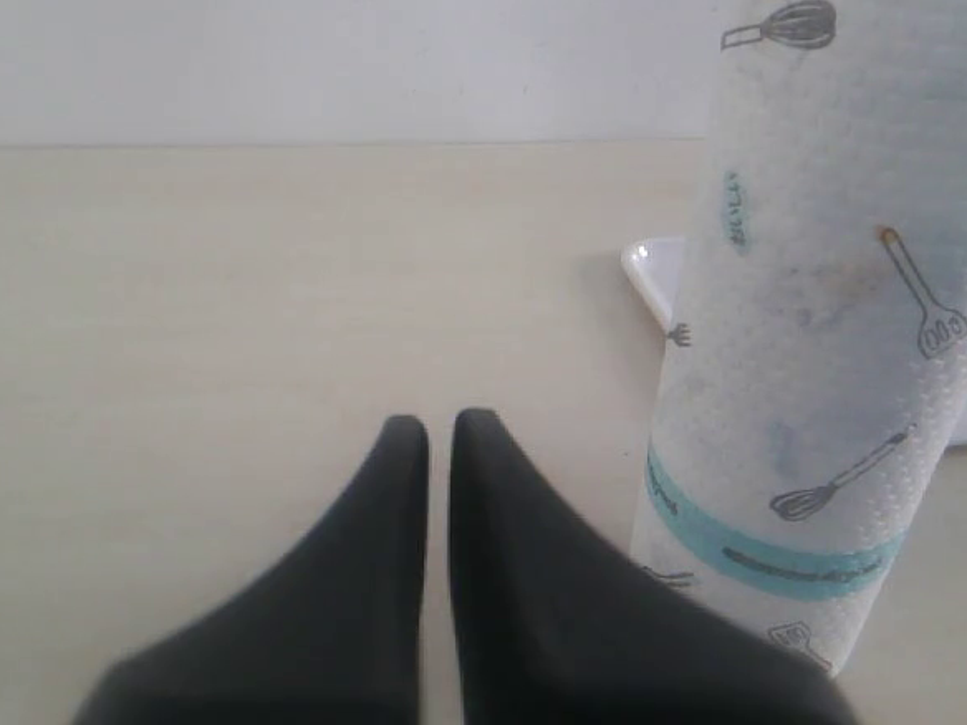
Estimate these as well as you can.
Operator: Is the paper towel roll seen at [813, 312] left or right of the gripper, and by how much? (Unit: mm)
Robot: right 88 mm
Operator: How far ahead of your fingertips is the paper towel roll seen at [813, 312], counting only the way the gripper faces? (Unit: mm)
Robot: 82 mm
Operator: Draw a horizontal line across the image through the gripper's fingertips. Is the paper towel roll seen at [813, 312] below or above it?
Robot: above
